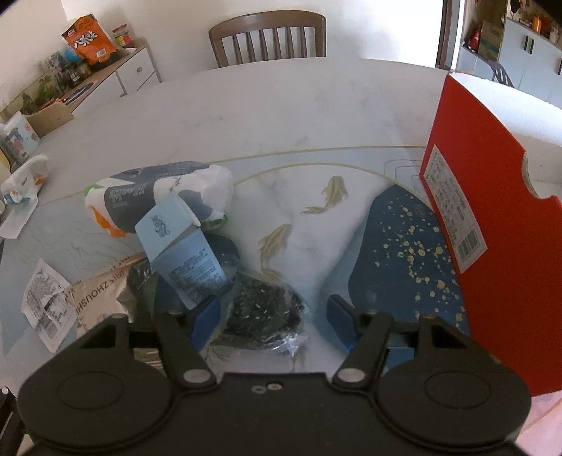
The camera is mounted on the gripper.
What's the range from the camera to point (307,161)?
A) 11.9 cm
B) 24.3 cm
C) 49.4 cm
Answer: B
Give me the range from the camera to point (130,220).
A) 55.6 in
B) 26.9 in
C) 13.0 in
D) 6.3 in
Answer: D
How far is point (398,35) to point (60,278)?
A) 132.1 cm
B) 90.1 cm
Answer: A
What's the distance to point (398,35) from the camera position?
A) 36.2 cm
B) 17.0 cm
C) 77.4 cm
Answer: C
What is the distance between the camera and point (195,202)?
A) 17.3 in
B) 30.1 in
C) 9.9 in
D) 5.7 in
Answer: D
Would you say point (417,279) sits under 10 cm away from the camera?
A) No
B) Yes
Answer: A
